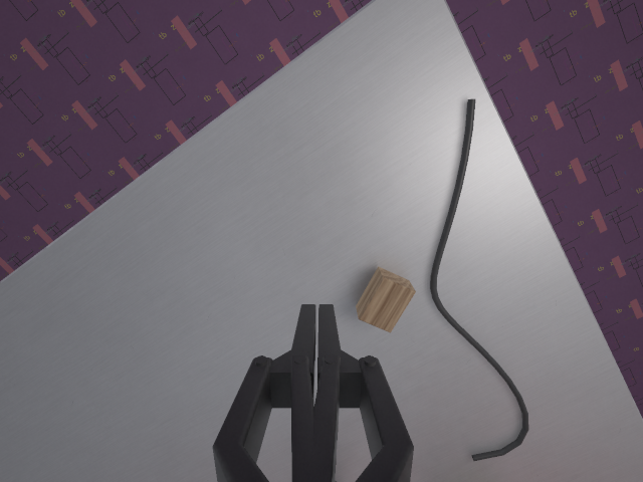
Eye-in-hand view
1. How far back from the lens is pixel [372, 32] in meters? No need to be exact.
Its depth is about 0.24 m.
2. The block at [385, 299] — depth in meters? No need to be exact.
About 0.28 m from the camera.
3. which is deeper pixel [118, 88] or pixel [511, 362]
I think pixel [118, 88].
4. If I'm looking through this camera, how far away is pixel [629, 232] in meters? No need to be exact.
Somewhere near 1.18 m.
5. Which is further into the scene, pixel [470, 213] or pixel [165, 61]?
Pixel [165, 61] lies farther out.
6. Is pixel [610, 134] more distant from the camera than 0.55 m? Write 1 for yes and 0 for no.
1
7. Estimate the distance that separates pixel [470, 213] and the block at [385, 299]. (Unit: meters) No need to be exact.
My estimate is 0.10 m.
